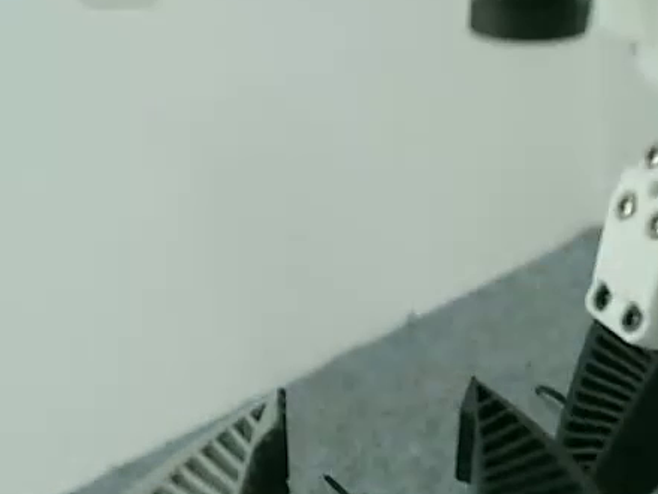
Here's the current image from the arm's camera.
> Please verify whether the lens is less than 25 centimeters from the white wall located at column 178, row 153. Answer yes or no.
no
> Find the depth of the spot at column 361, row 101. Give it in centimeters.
~62 centimeters
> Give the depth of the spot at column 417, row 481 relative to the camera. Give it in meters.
~0.46 meters
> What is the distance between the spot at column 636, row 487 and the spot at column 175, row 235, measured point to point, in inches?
~17 inches
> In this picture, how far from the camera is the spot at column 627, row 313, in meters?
~0.14 meters
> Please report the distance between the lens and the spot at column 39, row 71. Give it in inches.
~19 inches
